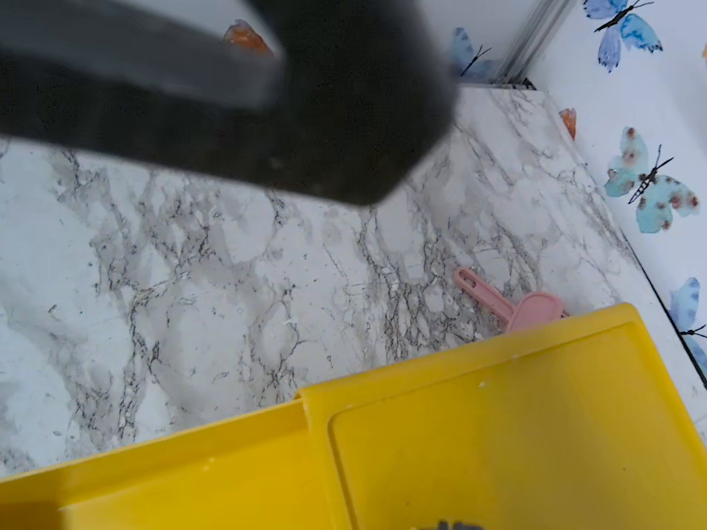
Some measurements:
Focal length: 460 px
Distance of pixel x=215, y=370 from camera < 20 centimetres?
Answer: no
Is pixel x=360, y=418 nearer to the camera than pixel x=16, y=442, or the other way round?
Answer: pixel x=360, y=418
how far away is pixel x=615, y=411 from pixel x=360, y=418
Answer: about 13.5 centimetres
